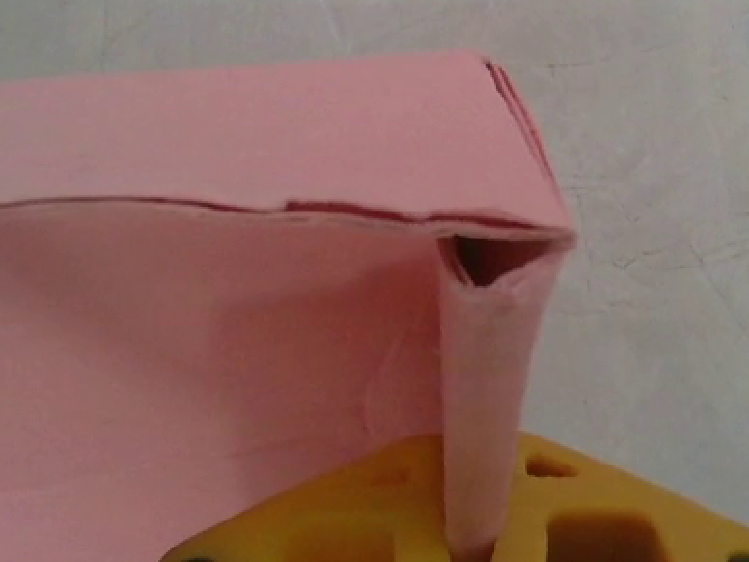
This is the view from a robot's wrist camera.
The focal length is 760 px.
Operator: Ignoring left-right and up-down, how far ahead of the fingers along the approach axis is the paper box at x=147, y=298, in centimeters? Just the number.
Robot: 4.0
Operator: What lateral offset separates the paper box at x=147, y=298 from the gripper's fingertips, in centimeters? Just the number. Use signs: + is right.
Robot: -5.4
